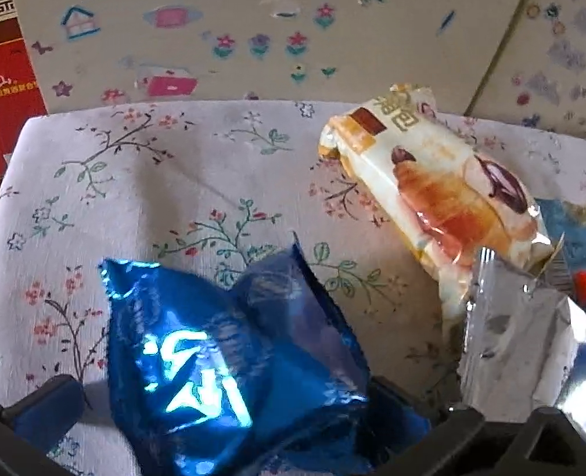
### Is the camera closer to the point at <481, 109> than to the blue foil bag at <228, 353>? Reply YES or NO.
NO

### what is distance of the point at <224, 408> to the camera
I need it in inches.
~3.6 inches

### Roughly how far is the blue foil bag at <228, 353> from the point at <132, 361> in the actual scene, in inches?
~1.2 inches

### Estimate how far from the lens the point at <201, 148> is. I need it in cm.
~21.1 centimeters

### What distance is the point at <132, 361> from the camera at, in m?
~0.105 meters

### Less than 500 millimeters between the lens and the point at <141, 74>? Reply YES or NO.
YES

